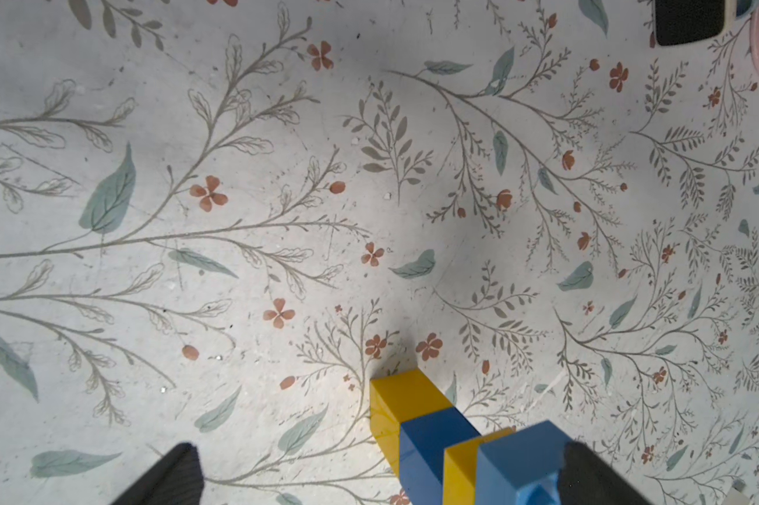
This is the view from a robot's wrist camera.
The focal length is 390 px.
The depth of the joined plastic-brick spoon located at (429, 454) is 17.2cm.
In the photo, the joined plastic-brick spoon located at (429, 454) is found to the right of the gripper.
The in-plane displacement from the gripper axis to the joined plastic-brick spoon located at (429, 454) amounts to 2.4cm to the right and 6.9cm down.
